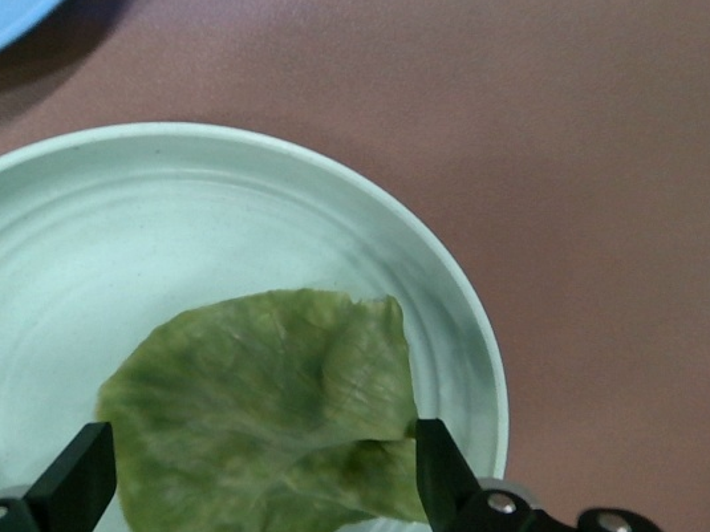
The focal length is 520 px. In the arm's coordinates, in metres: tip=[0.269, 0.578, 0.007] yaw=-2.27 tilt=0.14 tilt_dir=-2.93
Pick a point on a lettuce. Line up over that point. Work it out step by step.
Lettuce: pixel (260, 411)
Where the gripper would land: (266, 427)
Gap right in the image ≈ -0.002 m
Gap up in the image ≈ 0.012 m
Image right, in the arm's axes = (cos(yaw), sin(yaw)) = (cos(-2.27), sin(-2.27)) = (-0.644, -0.765)
Image up, in the arm's axes = (-sin(yaw), cos(yaw)) = (0.765, -0.644)
Move = gap right × image right + gap up × image up = -0.002 × (-0.644, -0.765) + 0.012 × (0.765, -0.644) = (0.010, -0.006) m
New position = tip + move = (0.269, 0.578) + (0.010, -0.006) = (0.279, 0.572) m
Distance to move = √(0.010² + (-0.006)²) = 0.012 m
Lined up before moving (within 0.02 m)? 0.012 < 0.02, so yes
